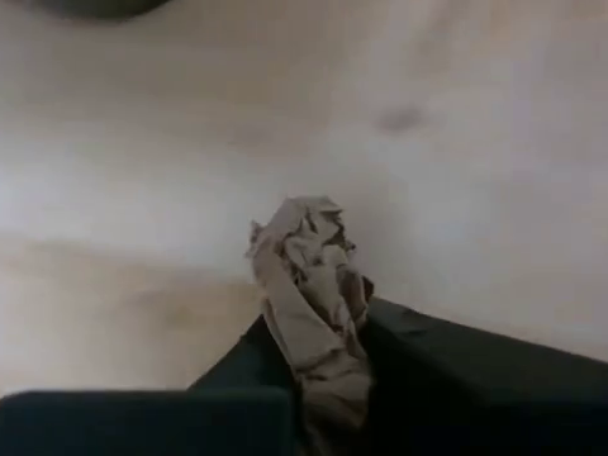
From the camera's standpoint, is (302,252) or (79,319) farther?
(79,319)

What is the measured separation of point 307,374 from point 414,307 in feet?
0.18

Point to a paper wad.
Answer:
(308,298)

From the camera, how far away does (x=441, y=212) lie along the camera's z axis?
0.390 feet

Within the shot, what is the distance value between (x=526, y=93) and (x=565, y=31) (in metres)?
0.02

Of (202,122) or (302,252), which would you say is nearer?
(302,252)

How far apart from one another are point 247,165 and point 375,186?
38 millimetres

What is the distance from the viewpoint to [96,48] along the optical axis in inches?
4.74

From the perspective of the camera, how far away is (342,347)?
0.08 meters

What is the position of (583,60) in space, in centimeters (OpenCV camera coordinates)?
(7.4, -4.5, 11.5)

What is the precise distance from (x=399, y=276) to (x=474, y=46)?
0.07m

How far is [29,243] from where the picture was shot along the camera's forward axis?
125 mm

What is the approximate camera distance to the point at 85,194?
12.3 centimetres

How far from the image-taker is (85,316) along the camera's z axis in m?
0.12

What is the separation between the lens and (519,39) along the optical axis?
4.55 inches

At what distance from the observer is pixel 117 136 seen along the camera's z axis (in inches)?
4.79

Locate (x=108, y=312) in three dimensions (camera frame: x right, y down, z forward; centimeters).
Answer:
(-6.2, 2.7, 12.5)
